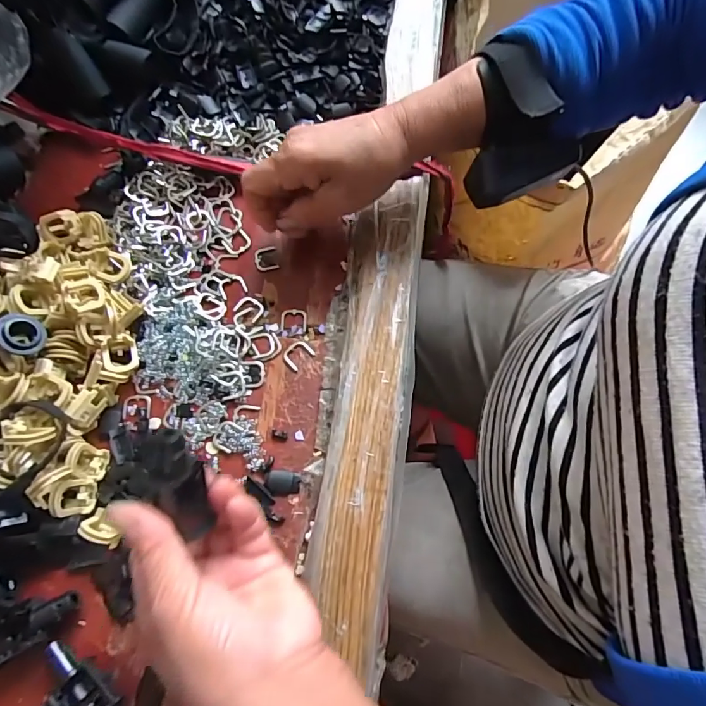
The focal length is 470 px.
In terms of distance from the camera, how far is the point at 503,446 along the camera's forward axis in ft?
1.037

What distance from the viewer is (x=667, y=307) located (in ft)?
0.522

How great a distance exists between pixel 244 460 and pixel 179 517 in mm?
94

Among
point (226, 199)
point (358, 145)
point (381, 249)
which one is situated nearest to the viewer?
point (358, 145)

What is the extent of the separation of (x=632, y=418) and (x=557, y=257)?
407 mm

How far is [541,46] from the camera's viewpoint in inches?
10.31

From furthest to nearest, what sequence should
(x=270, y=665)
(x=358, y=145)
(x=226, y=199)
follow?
1. (x=226, y=199)
2. (x=358, y=145)
3. (x=270, y=665)

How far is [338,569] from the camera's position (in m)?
0.270

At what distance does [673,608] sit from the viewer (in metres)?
0.143

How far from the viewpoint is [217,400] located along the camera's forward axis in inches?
12.35

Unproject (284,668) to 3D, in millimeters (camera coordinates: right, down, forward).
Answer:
(-27, 124, 183)

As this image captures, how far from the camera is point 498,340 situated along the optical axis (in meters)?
0.430

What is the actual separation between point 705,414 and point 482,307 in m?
0.302

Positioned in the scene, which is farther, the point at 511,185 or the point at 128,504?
the point at 511,185

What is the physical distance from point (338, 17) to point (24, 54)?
0.243 m

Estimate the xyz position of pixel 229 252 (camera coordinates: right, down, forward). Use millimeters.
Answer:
(-93, -76, 352)

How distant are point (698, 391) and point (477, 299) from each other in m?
0.304

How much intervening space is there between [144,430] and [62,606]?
0.107 meters

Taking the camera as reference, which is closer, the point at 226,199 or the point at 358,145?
the point at 358,145

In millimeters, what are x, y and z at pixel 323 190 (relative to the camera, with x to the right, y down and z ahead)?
(-19, -102, 295)

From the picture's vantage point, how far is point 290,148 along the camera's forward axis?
0.913 feet

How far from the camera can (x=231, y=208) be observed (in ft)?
1.196

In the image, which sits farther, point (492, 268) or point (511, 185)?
point (492, 268)
